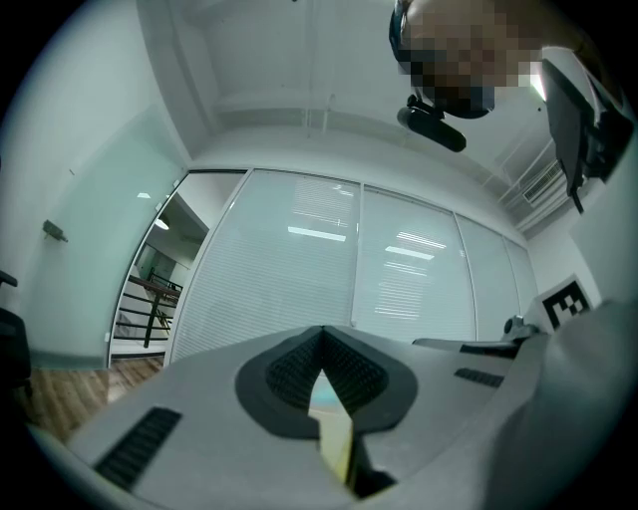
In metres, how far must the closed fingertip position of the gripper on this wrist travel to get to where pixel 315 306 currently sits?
0.703

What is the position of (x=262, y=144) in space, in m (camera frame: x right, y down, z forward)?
(-0.580, -1.104, 1.284)

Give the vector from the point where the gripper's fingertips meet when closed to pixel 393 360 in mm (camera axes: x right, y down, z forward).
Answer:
(26, -3, -52)

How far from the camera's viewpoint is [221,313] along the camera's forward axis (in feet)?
2.304

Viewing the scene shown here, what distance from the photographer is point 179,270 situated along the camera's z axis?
2.433 metres

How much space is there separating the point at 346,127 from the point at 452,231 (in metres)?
1.600

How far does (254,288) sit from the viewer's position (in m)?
0.777

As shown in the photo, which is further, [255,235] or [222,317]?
[255,235]

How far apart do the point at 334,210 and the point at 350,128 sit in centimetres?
127.9

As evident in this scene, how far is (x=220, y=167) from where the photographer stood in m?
1.132

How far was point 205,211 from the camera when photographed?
1.776 metres

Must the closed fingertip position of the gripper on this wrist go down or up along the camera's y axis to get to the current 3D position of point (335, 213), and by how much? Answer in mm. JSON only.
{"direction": "up", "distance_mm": 328}

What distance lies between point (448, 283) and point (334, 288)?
2.792 feet

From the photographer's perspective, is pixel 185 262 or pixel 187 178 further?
pixel 185 262

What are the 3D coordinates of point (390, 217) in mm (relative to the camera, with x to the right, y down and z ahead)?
(535, -270, 1065)

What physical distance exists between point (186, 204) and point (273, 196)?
4.490 ft

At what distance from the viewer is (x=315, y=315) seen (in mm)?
756

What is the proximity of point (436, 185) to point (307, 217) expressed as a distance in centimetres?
147.2

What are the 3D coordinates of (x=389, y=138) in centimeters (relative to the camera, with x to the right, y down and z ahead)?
(85.2, -140.2, 148.5)

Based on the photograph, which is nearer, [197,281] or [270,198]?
[197,281]

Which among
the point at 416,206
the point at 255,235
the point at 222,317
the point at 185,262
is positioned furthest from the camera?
the point at 185,262

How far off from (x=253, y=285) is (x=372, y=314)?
678mm

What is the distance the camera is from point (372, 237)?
979 millimetres

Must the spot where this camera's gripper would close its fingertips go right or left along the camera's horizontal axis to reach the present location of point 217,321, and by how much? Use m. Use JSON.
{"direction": "left", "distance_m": 0.558}

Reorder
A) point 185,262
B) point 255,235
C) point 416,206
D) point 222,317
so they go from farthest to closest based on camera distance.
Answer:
1. point 185,262
2. point 416,206
3. point 255,235
4. point 222,317

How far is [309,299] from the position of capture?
2.575 feet

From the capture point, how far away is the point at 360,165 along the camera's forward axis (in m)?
1.266
